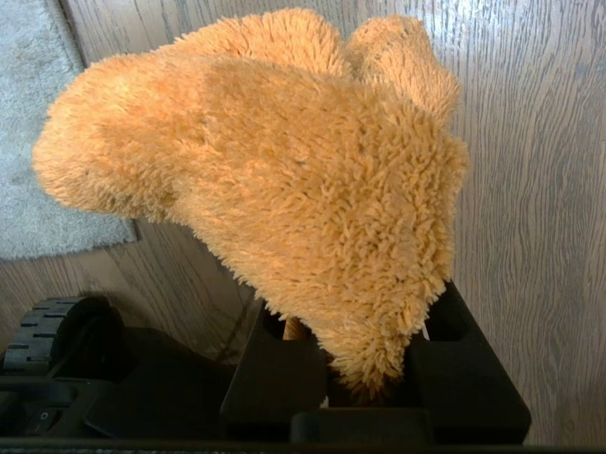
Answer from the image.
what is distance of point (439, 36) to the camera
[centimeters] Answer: Roughly 39.7 centimeters from the viewpoint.
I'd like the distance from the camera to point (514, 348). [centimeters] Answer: Its depth is about 54.6 centimeters.
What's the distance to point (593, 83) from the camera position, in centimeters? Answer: 40.9 centimeters from the camera.
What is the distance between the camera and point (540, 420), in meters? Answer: It's 0.594 meters away.
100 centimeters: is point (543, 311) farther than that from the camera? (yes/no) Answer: no
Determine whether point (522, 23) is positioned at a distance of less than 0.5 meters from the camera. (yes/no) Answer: yes
